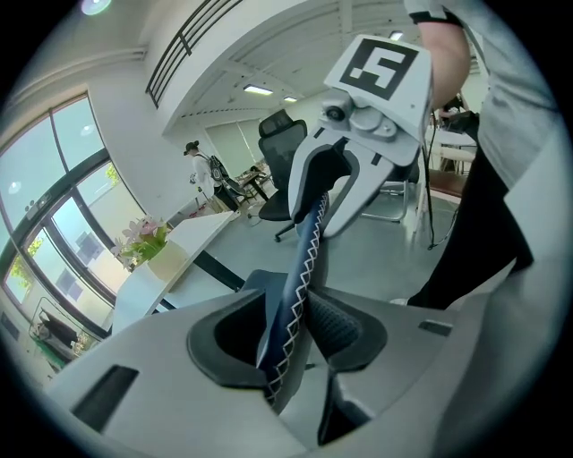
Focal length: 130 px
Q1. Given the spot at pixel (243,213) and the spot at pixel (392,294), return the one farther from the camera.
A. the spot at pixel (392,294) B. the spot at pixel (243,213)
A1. B.

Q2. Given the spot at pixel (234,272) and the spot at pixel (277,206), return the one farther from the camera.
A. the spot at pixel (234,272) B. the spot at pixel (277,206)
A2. A.

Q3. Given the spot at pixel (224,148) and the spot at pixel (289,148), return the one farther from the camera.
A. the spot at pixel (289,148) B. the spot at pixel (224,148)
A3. B.

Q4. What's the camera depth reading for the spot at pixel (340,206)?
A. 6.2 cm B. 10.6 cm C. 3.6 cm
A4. B.

